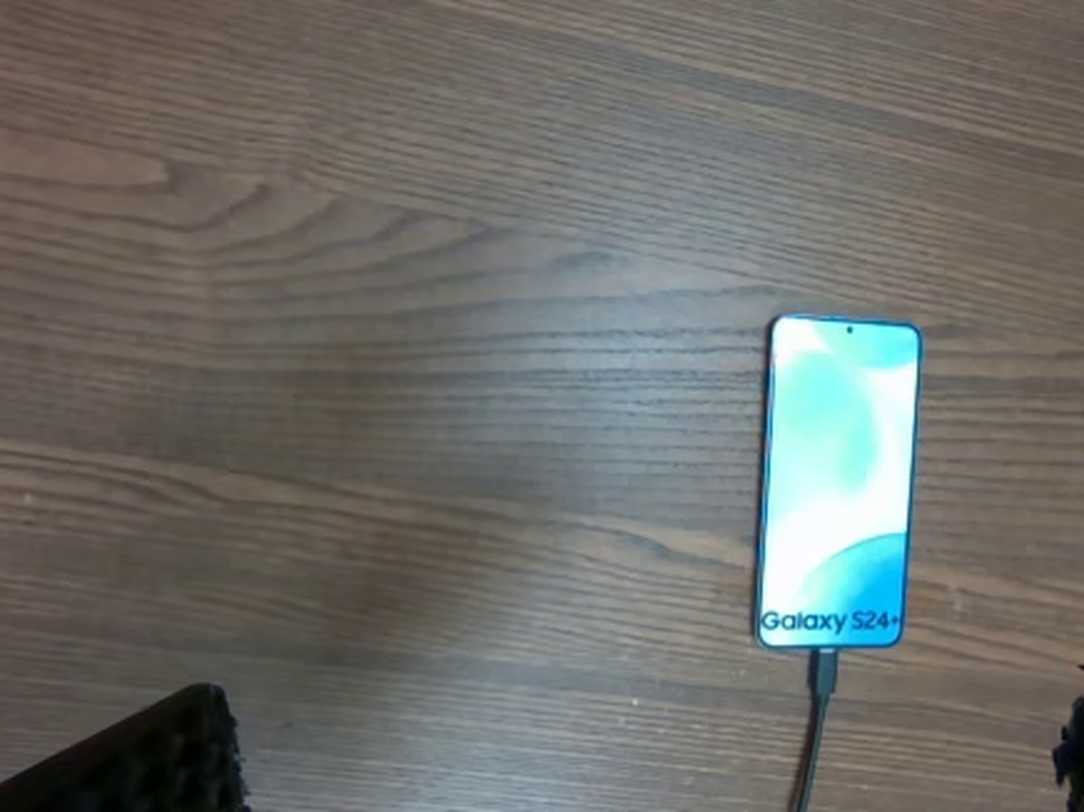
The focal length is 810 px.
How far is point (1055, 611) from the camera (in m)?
0.419
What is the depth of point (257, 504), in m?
0.345
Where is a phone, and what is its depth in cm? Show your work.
Pixel: (846, 359)
Opposite edges: (827, 647), (847, 319)
Apparent size = sqrt((847 - 827)^2 + (647 - 319)^2) = 329 px
Real size: about 15.6 cm
Depth = focal length * real size / apparent size = 810 * 15.6 / 329 = 38.4 cm
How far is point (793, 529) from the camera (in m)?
0.382
